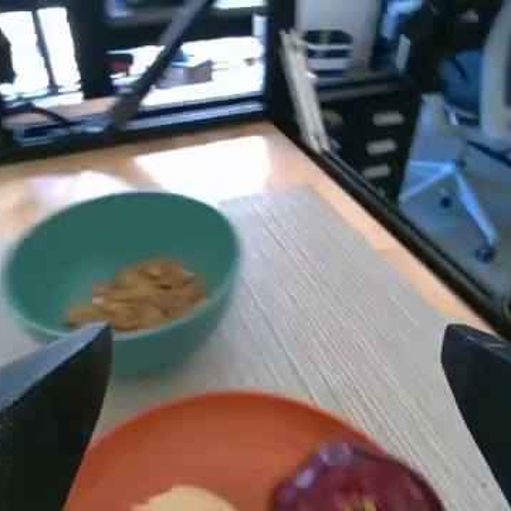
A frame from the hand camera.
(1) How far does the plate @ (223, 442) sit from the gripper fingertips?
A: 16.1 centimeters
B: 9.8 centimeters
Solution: A
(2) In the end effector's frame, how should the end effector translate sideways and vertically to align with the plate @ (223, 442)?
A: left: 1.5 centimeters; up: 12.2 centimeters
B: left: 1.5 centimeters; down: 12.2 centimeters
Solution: B
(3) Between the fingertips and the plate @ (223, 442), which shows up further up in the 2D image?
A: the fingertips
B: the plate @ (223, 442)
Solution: A
